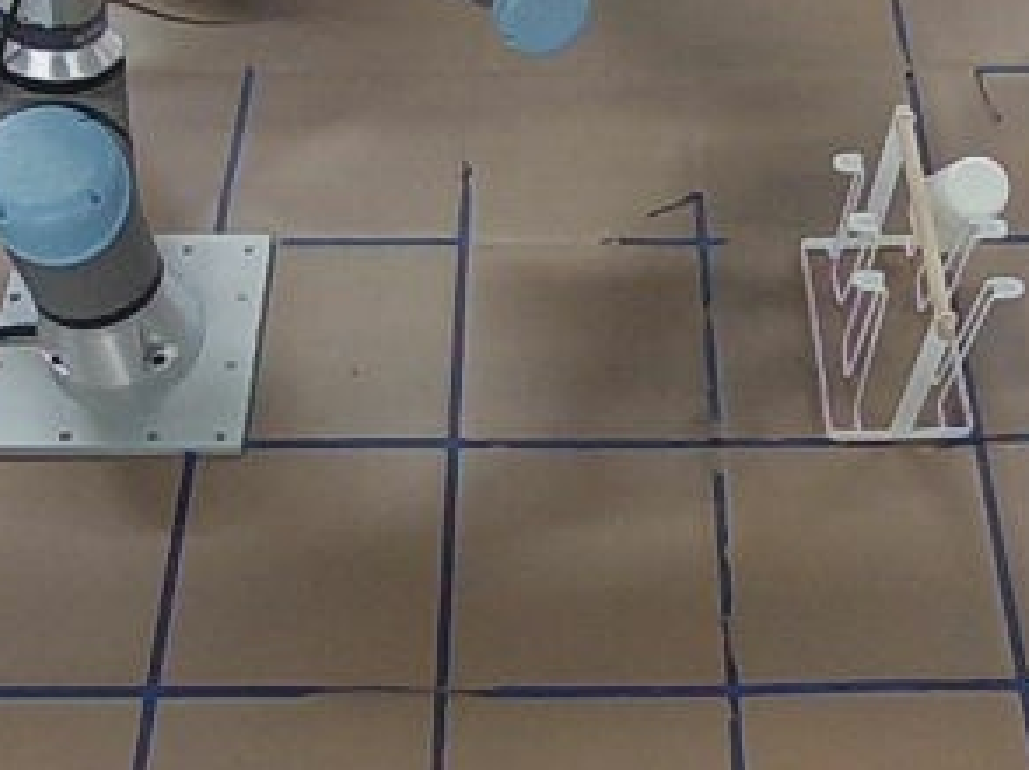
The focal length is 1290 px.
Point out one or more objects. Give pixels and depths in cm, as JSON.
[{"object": "white ikea cup", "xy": [967, 197], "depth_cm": 112.6}, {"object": "white wire cup rack", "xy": [880, 379], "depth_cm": 119.6}]
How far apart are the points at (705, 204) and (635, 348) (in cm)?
19.6
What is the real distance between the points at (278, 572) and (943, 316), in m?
0.59
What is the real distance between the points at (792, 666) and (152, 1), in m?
1.03
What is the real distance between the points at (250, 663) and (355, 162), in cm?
56.4
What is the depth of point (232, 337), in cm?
122.4
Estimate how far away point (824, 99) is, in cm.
139.6
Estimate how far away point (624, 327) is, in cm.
124.4
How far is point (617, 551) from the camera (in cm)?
112.7
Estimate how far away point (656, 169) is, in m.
1.35
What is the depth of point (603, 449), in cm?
117.9
